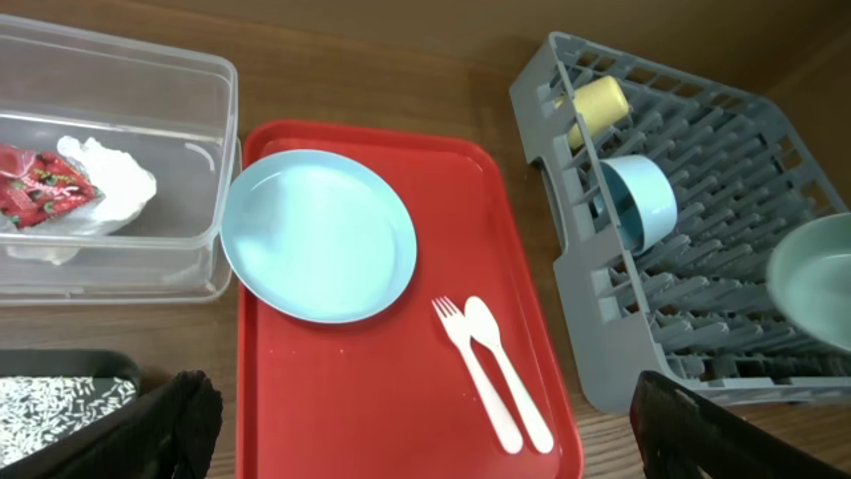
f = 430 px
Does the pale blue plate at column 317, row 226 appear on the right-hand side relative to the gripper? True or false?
False.
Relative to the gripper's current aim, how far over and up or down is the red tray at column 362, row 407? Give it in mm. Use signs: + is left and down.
[53, 216]
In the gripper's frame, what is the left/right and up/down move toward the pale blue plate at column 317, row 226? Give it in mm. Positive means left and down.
[108, 106]
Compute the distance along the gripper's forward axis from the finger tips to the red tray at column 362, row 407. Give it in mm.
194
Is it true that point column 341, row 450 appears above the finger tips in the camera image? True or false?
False.
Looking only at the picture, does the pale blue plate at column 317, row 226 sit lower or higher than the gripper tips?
Higher.
